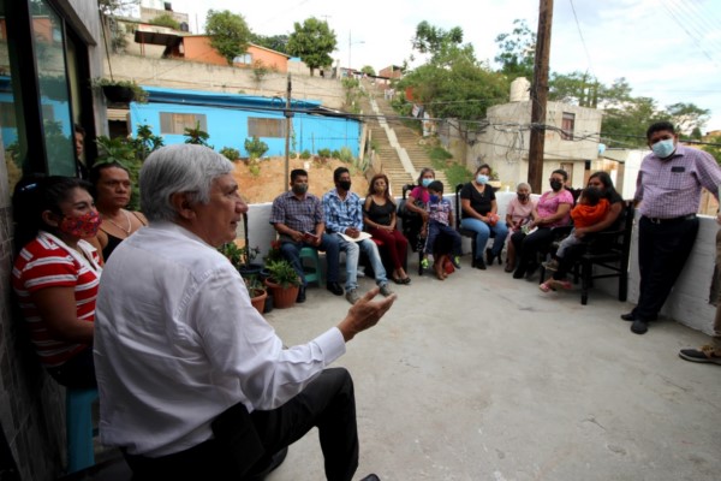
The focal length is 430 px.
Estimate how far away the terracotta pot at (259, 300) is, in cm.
392.3
